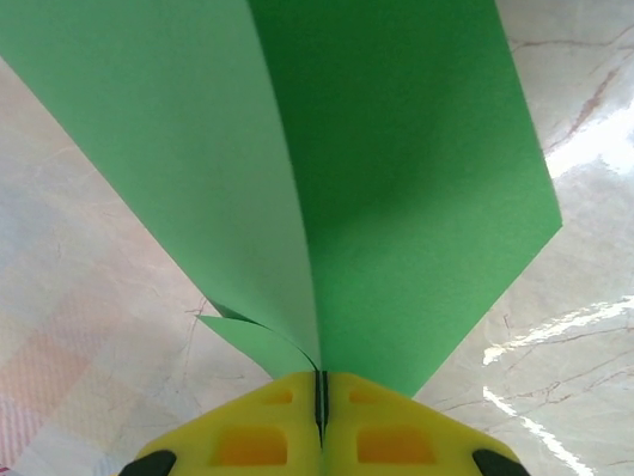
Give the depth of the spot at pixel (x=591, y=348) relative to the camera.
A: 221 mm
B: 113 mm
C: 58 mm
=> B
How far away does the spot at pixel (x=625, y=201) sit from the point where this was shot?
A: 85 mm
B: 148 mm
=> A
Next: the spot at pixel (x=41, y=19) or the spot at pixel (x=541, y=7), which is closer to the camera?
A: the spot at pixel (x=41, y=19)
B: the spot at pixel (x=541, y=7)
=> B
